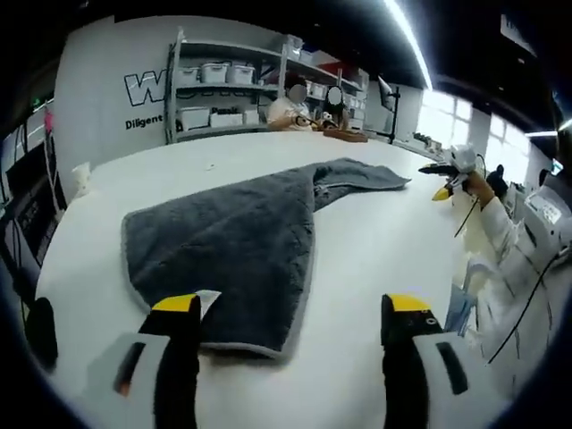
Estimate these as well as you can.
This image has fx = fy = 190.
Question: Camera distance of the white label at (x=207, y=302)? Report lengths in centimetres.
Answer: 14.6 centimetres

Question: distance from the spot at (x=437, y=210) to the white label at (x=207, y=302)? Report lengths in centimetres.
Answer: 52.4 centimetres

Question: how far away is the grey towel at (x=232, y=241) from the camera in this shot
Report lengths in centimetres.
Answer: 22.0 centimetres

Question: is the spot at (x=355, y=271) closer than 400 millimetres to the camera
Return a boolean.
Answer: true

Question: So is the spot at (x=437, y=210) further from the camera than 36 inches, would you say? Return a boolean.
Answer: false

